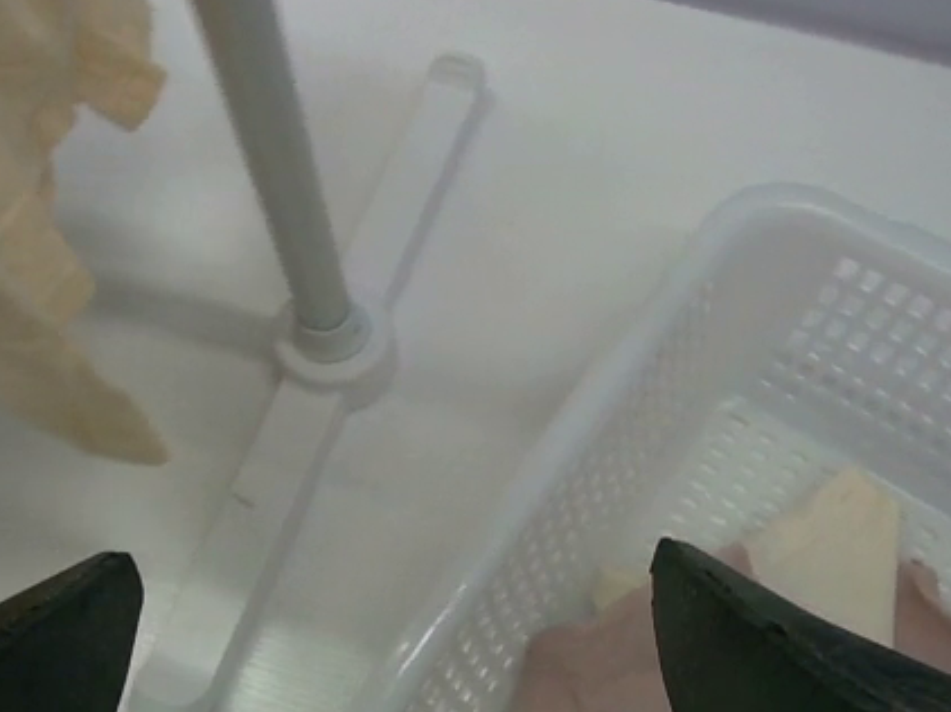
Query: Left/right offset of the white basket seen at x=816, y=336 with respect to the end effector? I need it in metres. Use a full sentence.
Result: Compared with the fingertips, the white basket seen at x=816, y=336 sits off to the side by 0.172 m to the right.
Query: What advance is still needed to bring the fingertips level with the white basket seen at x=816, y=336? I need it in metres. Use a full sentence.
Result: The forward offset of the white basket seen at x=816, y=336 from the gripper's fingertips along the tool axis is 0.195 m.
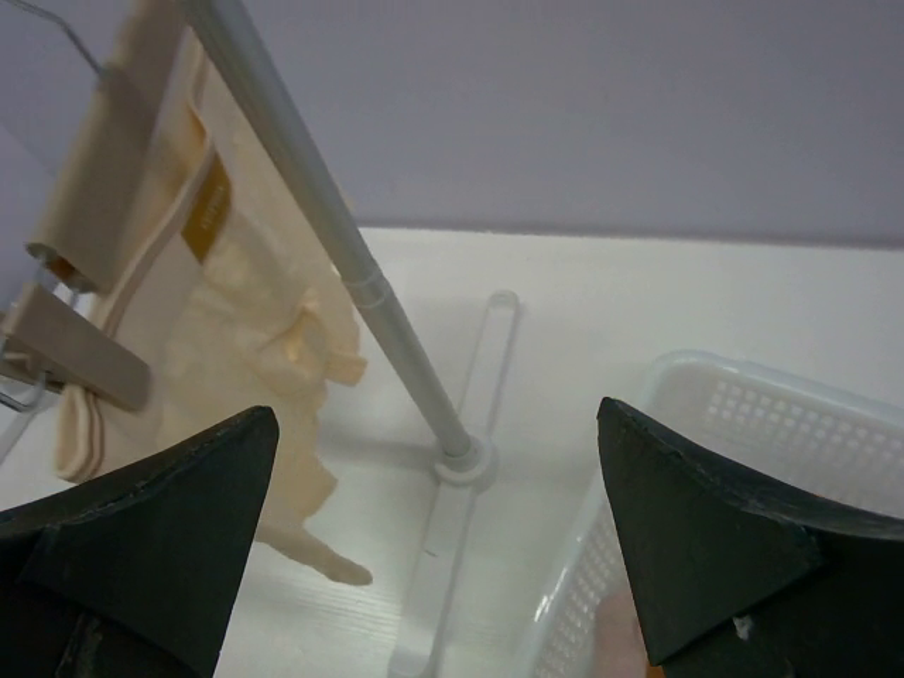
Query: Left/right offset of the basket seen at x=829, y=441 with respect to the end effector? I need it in metres. Use a full sentence.
Result: Compared with the fingertips, the basket seen at x=829, y=441 sits off to the side by 0.276 m to the right.
Query: What advance is still needed to bring the fingertips level with the basket seen at x=829, y=441? I need it in metres. Use a full sentence.
Result: The forward offset of the basket seen at x=829, y=441 from the gripper's fingertips along the tool axis is 0.119 m.
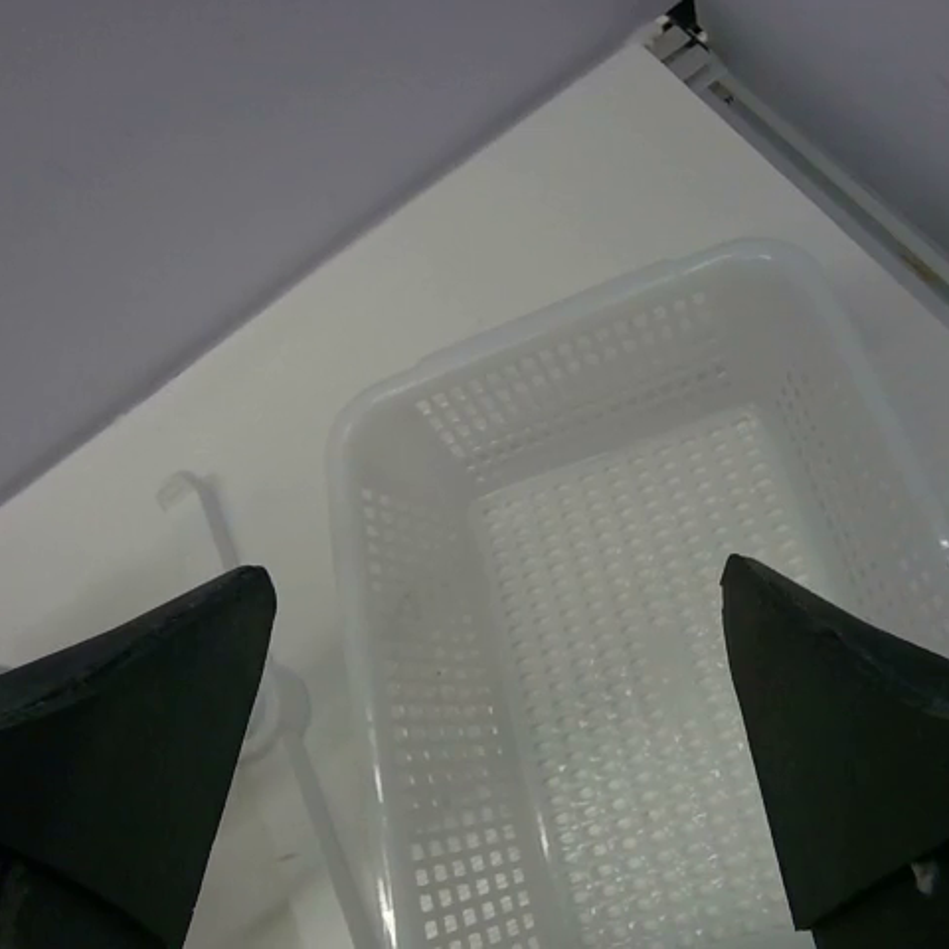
Query: Left/right offset of the white perforated basket seen at x=550, y=489 with respect to the end effector? I need it in metres. Use a full sentence.
Result: Compared with the fingertips, the white perforated basket seen at x=550, y=489 sits off to the side by 0.024 m to the right.
Query: What advance is still needed to bring the fingertips level with the white perforated basket seen at x=550, y=489? I need it in metres. Use a full sentence.
Result: The forward offset of the white perforated basket seen at x=550, y=489 from the gripper's fingertips along the tool axis is 0.219 m.
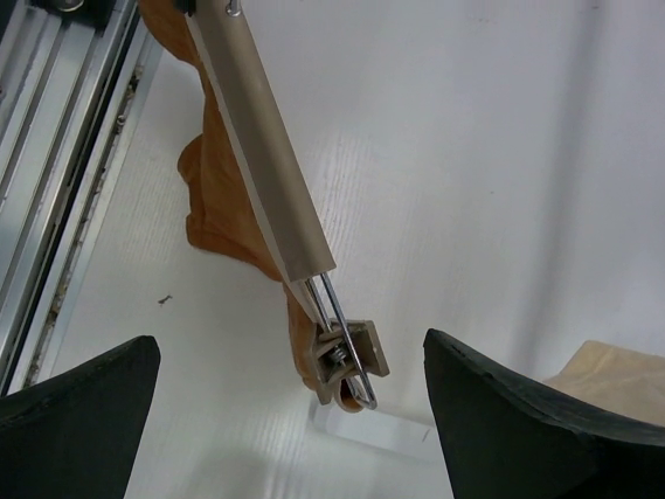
Query: Left/right offset of the beige fabric seen at x=632, y=385 with respect to the end effector? I need it in metres. Use a full sentence.
Result: Compared with the fingertips, the beige fabric seen at x=632, y=385 sits off to the side by 0.193 m to the right.
Query: What advance is still needed to bring the fingertips level with the beige fabric seen at x=632, y=385? I need it in metres. Use a full sentence.
Result: The forward offset of the beige fabric seen at x=632, y=385 from the gripper's fingertips along the tool axis is 0.042 m.
